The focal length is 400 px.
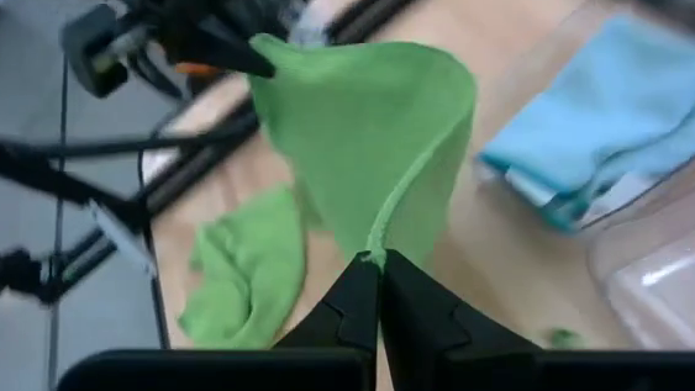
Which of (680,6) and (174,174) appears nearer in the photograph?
(680,6)

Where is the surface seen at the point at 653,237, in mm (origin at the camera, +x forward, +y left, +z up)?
(352, -267, -37)

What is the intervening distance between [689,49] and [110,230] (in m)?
0.744

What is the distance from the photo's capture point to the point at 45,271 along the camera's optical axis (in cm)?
71.9

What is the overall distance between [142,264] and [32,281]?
247mm

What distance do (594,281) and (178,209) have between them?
60.6cm

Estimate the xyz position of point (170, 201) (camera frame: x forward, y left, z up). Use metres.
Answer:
(0.688, 0.310, -0.011)

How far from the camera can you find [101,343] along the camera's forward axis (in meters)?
1.941

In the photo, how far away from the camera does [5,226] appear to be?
2818 millimetres

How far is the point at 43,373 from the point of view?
205.2 centimetres

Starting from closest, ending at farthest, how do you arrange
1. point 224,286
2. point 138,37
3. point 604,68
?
point 138,37, point 604,68, point 224,286

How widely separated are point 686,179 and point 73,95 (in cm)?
382.3

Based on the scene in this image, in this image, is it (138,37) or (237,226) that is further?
(237,226)

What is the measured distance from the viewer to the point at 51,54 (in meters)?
3.583

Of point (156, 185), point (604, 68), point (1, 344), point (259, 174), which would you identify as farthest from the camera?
point (1, 344)

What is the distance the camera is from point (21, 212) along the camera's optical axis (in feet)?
9.126

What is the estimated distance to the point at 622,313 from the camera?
0.340m

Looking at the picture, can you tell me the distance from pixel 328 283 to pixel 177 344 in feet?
0.838

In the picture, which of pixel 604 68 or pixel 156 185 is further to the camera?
pixel 156 185

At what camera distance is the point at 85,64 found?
0.785 ft

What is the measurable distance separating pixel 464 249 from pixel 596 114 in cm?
17.6

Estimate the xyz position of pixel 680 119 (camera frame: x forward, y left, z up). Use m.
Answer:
(0.328, -0.270, 0.062)

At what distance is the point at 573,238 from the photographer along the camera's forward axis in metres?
0.381
